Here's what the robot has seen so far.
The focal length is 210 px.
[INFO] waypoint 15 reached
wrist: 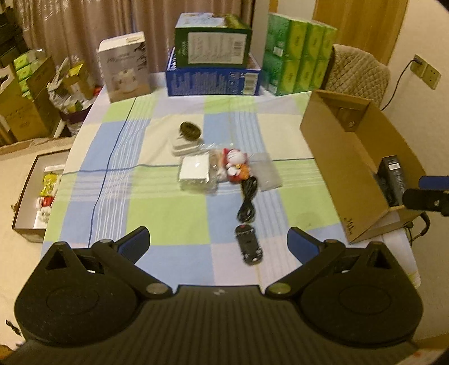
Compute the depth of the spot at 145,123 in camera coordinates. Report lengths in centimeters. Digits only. 50.7
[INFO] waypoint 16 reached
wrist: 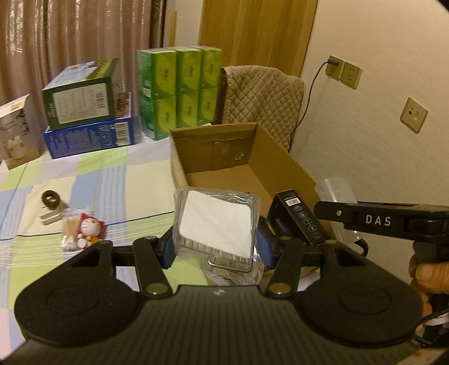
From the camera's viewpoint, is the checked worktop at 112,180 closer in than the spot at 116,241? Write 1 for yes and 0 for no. 0
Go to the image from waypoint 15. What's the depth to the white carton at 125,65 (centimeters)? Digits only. 48.2
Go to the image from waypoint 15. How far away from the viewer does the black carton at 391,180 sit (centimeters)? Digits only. 33.8
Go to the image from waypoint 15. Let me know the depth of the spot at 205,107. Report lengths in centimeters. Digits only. 55.5
